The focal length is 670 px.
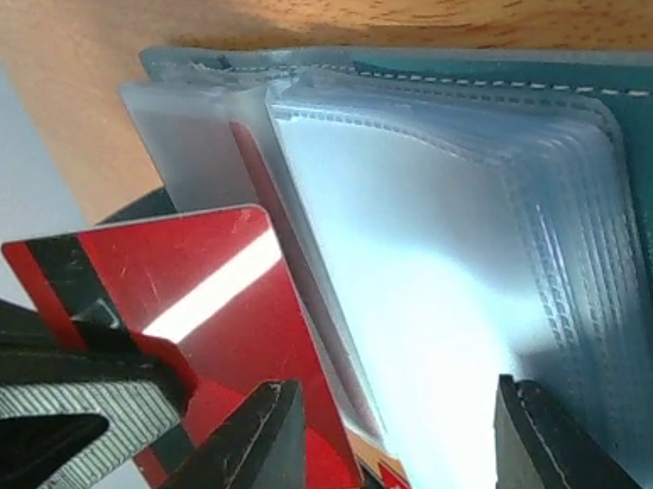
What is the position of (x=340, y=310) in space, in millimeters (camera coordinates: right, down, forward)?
(3, 13, 132)

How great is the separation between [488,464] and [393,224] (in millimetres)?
47

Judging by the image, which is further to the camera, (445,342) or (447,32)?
(445,342)

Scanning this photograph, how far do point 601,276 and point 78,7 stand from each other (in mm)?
218

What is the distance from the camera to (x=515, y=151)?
0.066 m

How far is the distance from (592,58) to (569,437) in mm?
41

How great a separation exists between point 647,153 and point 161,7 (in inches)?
5.29

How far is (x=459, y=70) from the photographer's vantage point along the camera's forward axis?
8.0cm

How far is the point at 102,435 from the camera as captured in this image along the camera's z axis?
0.152 meters

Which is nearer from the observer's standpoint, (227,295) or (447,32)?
(447,32)

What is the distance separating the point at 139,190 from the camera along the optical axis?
0.317m

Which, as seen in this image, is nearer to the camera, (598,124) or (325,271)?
(598,124)

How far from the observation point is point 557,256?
7.0 cm

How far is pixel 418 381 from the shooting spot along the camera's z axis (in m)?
0.119

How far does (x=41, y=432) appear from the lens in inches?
6.75

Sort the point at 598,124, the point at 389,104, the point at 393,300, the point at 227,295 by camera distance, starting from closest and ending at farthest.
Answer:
1. the point at 598,124
2. the point at 389,104
3. the point at 393,300
4. the point at 227,295

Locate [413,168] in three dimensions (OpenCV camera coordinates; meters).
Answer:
(0.011, -0.010, 0.083)

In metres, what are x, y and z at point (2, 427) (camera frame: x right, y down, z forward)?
(-0.080, 0.045, 0.178)

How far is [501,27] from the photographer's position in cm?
7.2

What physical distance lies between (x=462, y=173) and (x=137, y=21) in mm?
140

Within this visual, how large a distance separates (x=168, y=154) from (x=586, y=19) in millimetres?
117

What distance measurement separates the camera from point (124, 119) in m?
0.265

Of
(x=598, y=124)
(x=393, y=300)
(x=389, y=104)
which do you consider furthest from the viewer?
(x=393, y=300)
